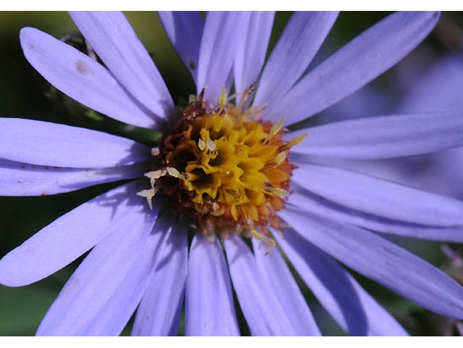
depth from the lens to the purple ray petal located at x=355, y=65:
0.056 metres
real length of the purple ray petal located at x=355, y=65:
0.012 metres
